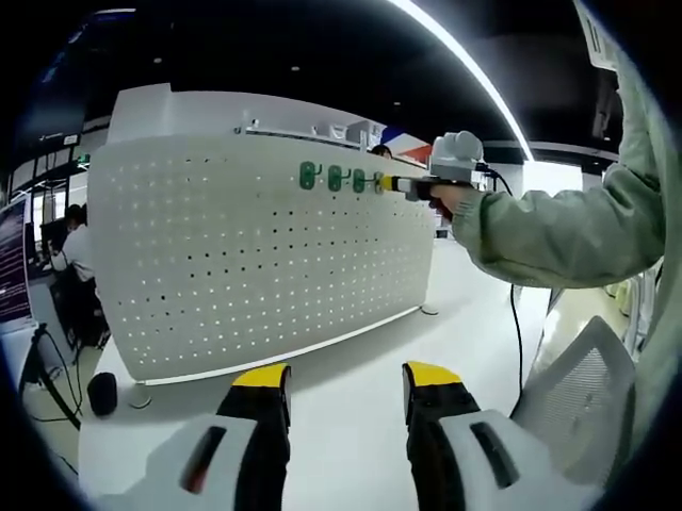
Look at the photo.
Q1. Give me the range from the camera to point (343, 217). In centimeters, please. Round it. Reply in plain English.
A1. Relative to the camera, point (343, 217) sits at a depth of 39 cm.

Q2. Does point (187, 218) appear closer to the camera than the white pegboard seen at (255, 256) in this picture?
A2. Yes

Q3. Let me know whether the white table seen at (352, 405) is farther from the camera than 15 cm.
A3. Yes

